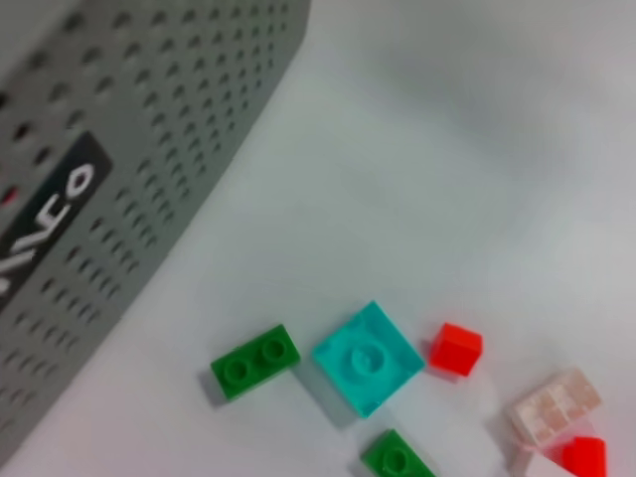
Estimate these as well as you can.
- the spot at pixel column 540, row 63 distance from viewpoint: 28.1 cm
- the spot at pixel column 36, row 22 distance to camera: 10.6 cm
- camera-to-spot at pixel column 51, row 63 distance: 11.3 cm
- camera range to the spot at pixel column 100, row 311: 20.1 cm
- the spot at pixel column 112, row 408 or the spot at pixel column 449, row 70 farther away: the spot at pixel column 449, row 70
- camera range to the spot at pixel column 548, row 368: 24.1 cm
